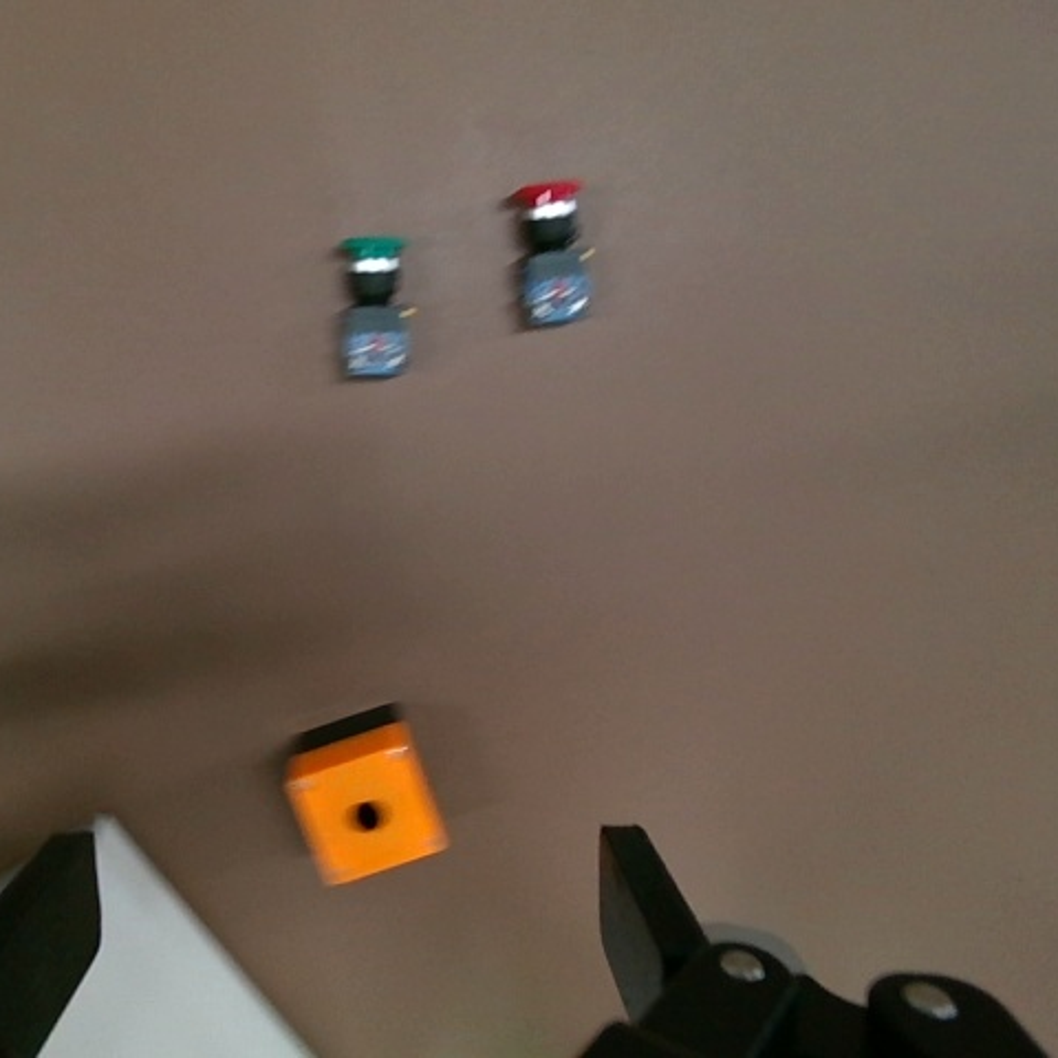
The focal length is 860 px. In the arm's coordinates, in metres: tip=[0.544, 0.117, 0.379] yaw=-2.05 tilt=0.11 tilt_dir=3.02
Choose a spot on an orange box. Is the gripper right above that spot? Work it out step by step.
Orange box: pixel (364, 805)
Where the gripper would land: (360, 496)
Gap right in the image ≈ -0.001 m
Gap up in the image ≈ -0.187 m
Image right, in the arm's axes = (cos(yaw), sin(yaw)) = (cos(-2.05), sin(-2.05)) = (-0.461, -0.887)
Image up, in the arm's axes = (-sin(yaw), cos(yaw)) = (0.887, -0.461)
Move = gap right × image right + gap up × image up = -0.001 × (-0.461, -0.887) + (-0.187) × (0.887, -0.461) = (-0.165, 0.087) m
New position = tip + move = (0.544, 0.117) + (-0.165, 0.087) = (0.379, 0.204) m
Length of the move = √((-0.165)² + 0.087²) = 0.187 m
Lined up (within 0.02 m)? 0.187 ≥ 0.02, so no
